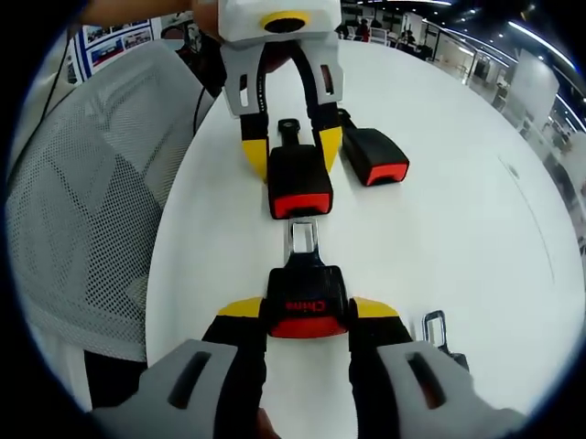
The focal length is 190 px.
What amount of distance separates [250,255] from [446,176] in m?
0.263

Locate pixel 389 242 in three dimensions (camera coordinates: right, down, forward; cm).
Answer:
(7.9, 2.0, 15.7)

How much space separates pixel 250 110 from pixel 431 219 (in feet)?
0.653

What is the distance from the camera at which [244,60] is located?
4.08 inches

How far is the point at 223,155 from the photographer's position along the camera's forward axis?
22.3cm

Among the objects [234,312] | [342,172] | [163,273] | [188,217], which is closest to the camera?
[234,312]

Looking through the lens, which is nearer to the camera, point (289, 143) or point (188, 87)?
point (289, 143)

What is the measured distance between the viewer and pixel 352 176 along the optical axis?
0.654 ft

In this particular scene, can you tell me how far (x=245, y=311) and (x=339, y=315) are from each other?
0.177 feet

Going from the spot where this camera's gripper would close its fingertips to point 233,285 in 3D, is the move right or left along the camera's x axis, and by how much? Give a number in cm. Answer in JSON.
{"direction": "left", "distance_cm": 5.4}

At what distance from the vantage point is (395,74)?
17.99 inches

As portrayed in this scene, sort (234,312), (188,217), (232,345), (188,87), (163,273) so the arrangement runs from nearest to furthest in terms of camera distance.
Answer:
(232,345), (234,312), (163,273), (188,217), (188,87)

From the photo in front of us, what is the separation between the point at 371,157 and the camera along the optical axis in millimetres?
167

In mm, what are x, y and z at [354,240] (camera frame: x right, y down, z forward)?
(47, 18, 159)

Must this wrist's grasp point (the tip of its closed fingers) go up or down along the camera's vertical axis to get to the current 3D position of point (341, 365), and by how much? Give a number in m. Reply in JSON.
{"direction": "down", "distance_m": 0.040}

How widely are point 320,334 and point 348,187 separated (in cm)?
13.9

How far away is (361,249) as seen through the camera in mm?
154

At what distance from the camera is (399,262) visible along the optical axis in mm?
146

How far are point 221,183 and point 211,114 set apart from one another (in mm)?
190

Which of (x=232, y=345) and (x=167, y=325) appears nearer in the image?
(x=232, y=345)

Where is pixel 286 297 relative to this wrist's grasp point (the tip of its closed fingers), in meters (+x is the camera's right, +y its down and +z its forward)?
(-0.012, -0.014, -0.012)

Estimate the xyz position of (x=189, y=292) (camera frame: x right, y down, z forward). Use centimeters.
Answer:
(-9.0, 5.9, 13.4)

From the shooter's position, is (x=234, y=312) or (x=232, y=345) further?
(x=234, y=312)

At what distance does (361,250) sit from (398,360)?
0.355 feet

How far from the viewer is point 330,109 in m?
0.143

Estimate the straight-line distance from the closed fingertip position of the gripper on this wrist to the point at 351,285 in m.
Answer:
0.040

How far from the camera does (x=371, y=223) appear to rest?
0.550 ft
